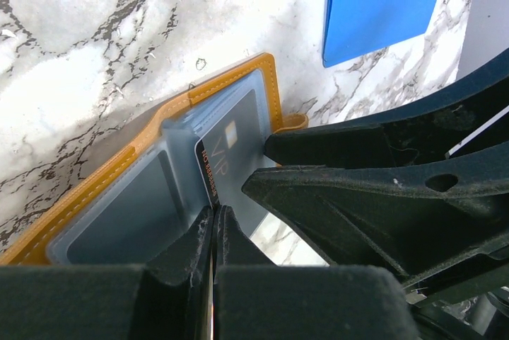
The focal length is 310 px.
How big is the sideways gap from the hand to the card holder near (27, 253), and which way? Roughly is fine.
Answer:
I'd say 7cm to the left.
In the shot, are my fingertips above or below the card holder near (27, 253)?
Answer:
The fingertips appear above the card holder near (27, 253) in the shot.
